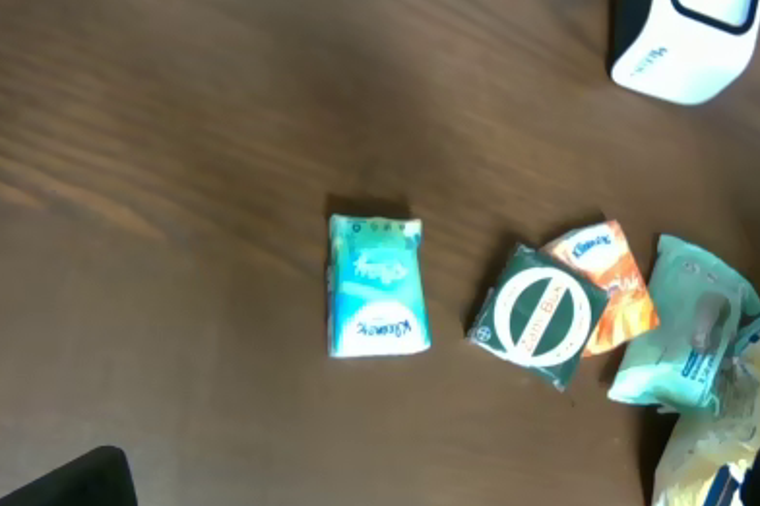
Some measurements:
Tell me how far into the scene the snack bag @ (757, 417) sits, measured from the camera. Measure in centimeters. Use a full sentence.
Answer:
The snack bag @ (757, 417) is at a depth of 36.6 centimeters.
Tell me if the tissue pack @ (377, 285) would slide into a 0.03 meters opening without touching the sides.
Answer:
No
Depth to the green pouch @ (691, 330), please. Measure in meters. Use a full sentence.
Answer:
Relative to the camera, the green pouch @ (691, 330) sits at a depth of 0.391 meters.
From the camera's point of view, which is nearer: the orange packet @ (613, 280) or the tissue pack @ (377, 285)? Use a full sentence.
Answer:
Comparing the orange packet @ (613, 280) with the tissue pack @ (377, 285), the nearer to the camera is the tissue pack.
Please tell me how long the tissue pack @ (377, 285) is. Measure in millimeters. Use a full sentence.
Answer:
The true length of the tissue pack @ (377, 285), not its pixel size, is 75 millimeters.
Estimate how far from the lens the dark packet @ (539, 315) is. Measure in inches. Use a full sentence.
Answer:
From where the picture was taken, the dark packet @ (539, 315) is about 14.1 inches away.
